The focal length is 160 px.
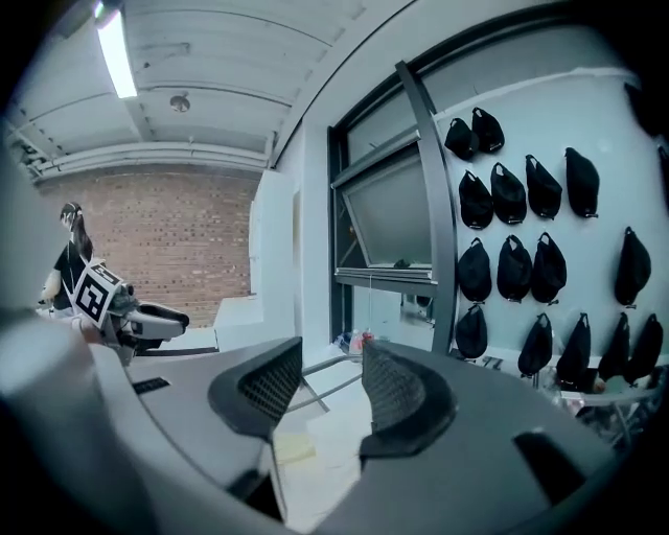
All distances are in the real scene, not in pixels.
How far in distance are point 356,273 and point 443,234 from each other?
64.8 centimetres

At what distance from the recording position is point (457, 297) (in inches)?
23.99

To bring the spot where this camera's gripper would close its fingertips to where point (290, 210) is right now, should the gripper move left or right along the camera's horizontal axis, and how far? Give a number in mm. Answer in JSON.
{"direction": "left", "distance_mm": 326}

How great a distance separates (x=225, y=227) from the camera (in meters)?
1.840

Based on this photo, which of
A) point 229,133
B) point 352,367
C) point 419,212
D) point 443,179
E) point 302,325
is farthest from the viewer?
point 229,133

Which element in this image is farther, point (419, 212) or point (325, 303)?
point (325, 303)

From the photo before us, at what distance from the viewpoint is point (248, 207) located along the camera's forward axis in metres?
1.999

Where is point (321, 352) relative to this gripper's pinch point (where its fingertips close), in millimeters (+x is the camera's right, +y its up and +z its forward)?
(-85, -759, 1195)

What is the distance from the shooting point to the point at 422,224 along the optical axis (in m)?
0.915

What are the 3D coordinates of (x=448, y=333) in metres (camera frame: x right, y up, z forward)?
(0.527, -0.321, 0.577)

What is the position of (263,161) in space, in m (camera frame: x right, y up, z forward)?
(-0.890, 1.331, 1.772)

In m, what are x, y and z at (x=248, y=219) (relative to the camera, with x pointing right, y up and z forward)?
(-1.160, 0.593, 2.006)

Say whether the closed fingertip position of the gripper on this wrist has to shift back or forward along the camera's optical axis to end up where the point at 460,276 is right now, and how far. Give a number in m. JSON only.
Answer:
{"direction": "forward", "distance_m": 0.454}

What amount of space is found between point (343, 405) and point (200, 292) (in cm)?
204.8

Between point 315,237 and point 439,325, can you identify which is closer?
point 439,325

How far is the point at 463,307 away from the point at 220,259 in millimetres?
2424

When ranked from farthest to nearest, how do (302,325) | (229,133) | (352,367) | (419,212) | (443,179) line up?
(229,133)
(302,325)
(352,367)
(419,212)
(443,179)

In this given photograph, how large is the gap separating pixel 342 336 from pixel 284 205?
124.9 centimetres

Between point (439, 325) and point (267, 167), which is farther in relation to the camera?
point (267, 167)

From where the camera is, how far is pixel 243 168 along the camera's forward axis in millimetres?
1883

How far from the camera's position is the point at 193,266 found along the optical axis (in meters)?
1.629

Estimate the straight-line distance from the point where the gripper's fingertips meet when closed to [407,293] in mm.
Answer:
824

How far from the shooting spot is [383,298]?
1.202 m

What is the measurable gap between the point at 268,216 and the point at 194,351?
82.50 inches

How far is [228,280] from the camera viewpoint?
1872 millimetres

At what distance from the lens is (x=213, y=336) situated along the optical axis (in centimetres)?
171.6

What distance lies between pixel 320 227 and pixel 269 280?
61.1 centimetres
